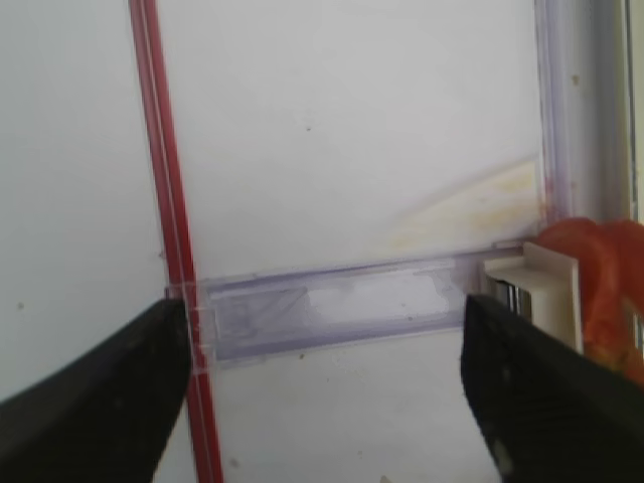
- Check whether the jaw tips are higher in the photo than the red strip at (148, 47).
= no
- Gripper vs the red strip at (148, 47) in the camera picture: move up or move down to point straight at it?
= up
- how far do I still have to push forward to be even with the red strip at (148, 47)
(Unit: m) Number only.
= 0.107
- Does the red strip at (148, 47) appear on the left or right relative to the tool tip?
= left
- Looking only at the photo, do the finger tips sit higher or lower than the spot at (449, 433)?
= higher
